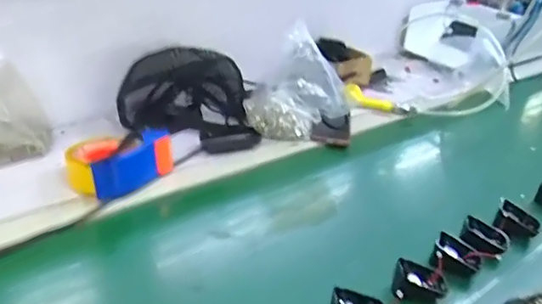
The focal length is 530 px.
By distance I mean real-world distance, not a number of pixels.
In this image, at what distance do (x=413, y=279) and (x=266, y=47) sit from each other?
1201 millimetres

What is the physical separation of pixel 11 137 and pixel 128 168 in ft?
0.592

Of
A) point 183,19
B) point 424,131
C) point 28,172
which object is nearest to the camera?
point 28,172

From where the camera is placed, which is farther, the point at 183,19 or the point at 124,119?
the point at 183,19

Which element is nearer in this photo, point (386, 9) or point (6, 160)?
point (6, 160)

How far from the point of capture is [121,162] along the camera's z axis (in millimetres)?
769

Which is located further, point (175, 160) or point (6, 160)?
point (175, 160)

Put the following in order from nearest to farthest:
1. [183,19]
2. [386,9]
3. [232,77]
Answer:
1. [232,77]
2. [386,9]
3. [183,19]

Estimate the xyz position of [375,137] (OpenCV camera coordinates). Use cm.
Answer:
(23.2, -3.1, 117.7)

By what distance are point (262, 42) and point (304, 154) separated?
817 mm

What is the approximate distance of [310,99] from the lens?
3.161 feet

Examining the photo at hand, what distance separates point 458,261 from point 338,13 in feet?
3.302

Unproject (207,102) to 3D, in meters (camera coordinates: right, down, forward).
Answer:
(-0.127, -0.100, 1.057)

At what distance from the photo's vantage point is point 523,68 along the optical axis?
1.802 meters

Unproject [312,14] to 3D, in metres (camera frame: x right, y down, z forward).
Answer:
(0.126, -0.423, 1.615)

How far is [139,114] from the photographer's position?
968 millimetres

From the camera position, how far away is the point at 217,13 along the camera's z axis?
67.87 inches

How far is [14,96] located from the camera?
0.794 metres

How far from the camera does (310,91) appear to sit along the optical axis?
95.7 cm

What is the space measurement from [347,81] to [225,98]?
0.892ft

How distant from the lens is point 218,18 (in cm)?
173.0

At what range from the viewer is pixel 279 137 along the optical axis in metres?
0.990

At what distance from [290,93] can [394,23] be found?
0.653m
